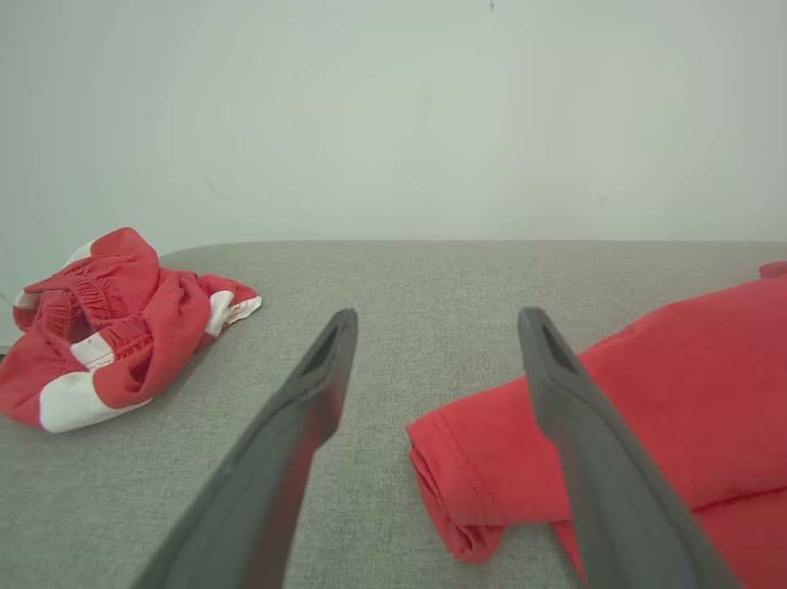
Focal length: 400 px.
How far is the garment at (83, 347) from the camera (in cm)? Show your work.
Actual size ≈ 14.5 cm
Edges: (5, 415), (173, 271)
Size in the image = √((173 − 5)² + (415 − 271)²) = 221 px
Distance from the camera = focal length × actual size / size in the image = 400 × 14.5 / 221 = 26.2 cm
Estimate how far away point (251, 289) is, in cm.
35.3
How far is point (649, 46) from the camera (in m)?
0.508
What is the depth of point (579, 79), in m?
0.528
